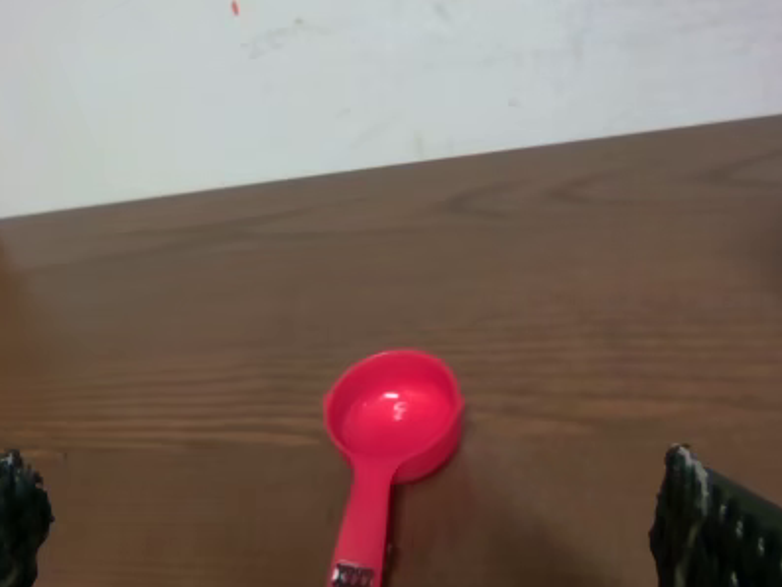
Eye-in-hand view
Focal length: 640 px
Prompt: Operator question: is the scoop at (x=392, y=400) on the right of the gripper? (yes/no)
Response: yes

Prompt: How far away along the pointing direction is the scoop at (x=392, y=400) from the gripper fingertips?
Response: about 19.6 cm

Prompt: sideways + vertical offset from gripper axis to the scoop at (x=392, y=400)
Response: right by 1.9 cm / down by 13.2 cm

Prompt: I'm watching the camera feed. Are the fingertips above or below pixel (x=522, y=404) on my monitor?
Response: below

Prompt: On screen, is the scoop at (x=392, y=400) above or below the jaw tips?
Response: above

